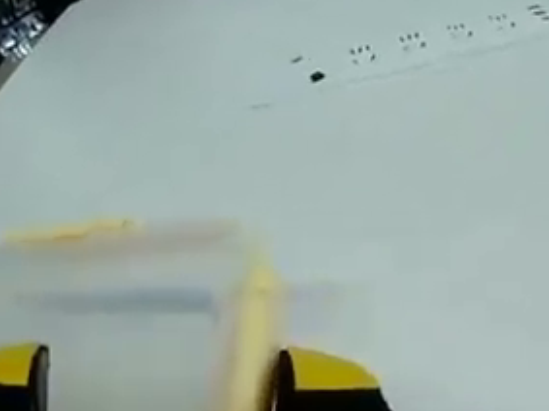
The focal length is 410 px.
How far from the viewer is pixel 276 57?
336mm

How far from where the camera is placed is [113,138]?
335 millimetres

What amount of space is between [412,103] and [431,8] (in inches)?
5.09

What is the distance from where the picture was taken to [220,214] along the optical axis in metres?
0.243

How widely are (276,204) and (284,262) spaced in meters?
0.039

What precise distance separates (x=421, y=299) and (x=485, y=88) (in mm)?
151

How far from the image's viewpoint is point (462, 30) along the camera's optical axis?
0.282 metres

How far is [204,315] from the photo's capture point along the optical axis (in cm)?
17.4

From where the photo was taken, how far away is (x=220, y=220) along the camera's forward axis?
24.0 cm

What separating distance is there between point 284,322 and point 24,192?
28.0cm

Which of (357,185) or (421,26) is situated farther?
(421,26)

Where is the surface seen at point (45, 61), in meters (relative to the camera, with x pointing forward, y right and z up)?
(0.567, -0.371, 0.239)

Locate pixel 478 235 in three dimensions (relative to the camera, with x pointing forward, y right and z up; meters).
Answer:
(0.185, 0.102, -0.017)

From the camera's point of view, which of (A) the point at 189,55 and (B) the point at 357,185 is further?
(A) the point at 189,55

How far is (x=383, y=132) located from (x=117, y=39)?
425 mm

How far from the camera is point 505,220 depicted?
7.23 inches

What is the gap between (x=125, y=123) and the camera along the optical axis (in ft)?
1.137

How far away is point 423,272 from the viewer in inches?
7.22

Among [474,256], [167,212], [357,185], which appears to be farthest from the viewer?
[167,212]

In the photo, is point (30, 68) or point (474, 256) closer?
point (474, 256)

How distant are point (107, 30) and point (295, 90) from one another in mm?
411

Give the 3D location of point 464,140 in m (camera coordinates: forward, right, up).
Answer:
(0.221, 0.114, 0.033)

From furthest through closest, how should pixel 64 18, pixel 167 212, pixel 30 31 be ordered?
pixel 30 31
pixel 64 18
pixel 167 212
